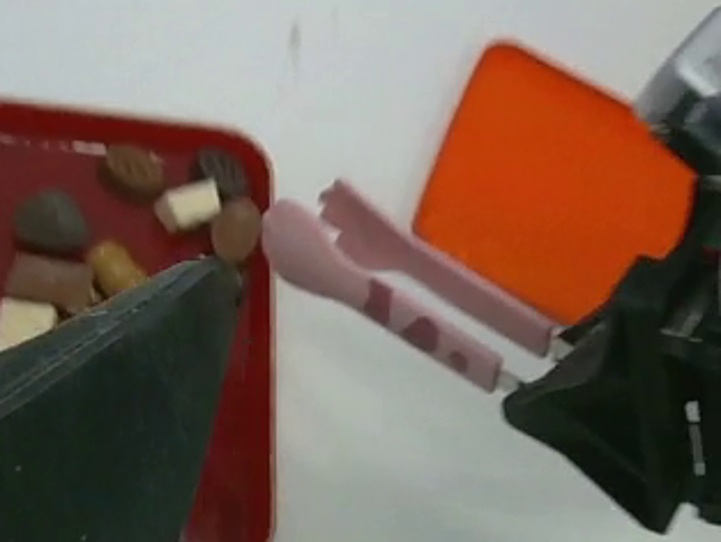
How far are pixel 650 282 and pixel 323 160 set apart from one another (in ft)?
1.123

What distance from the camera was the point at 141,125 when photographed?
56.3cm

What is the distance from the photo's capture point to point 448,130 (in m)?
0.635

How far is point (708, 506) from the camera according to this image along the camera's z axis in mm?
315

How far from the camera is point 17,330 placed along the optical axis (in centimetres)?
49.1

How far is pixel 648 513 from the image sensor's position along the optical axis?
0.332 m

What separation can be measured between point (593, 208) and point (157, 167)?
0.902 feet

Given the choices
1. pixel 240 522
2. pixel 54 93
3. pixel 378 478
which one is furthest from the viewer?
pixel 54 93

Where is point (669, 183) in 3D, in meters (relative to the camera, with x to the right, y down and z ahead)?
(0.215, -0.060, 0.675)

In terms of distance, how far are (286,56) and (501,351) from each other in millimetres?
309

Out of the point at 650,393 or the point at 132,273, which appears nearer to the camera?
the point at 650,393

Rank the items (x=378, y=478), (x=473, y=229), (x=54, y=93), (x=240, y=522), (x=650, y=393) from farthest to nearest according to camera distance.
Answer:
(x=473, y=229) > (x=54, y=93) > (x=378, y=478) > (x=240, y=522) > (x=650, y=393)

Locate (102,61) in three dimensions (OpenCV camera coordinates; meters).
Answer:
(-0.143, -0.119, 0.587)

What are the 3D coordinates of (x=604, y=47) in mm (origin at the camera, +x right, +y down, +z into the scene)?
(182, -167, 720)

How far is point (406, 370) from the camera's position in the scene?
558mm

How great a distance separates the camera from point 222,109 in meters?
0.597

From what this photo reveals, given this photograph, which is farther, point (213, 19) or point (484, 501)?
point (213, 19)

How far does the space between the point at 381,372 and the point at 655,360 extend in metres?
0.279

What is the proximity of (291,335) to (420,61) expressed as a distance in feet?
0.714

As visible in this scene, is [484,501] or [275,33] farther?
[275,33]

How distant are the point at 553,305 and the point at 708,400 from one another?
1.036 feet

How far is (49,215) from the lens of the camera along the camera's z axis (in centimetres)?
51.3

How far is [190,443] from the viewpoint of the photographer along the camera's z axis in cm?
14.1
